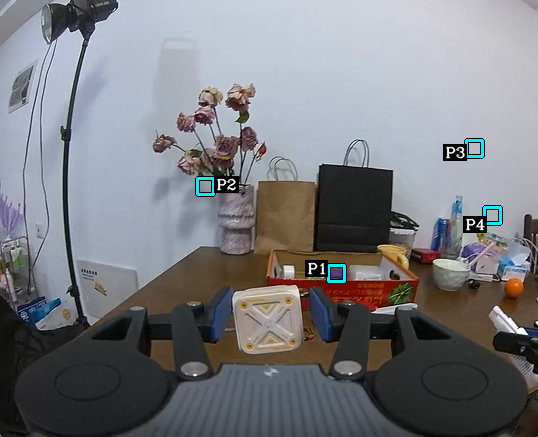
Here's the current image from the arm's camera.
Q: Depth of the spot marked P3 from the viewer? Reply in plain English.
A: I'd say 83.6cm.
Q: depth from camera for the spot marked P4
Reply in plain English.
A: Maybe 86.1cm.
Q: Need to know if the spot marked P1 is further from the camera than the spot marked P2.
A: No.
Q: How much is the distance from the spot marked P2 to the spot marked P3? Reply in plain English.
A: I get 114.4cm.
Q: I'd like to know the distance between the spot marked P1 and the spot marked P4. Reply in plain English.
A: roughly 85.8cm
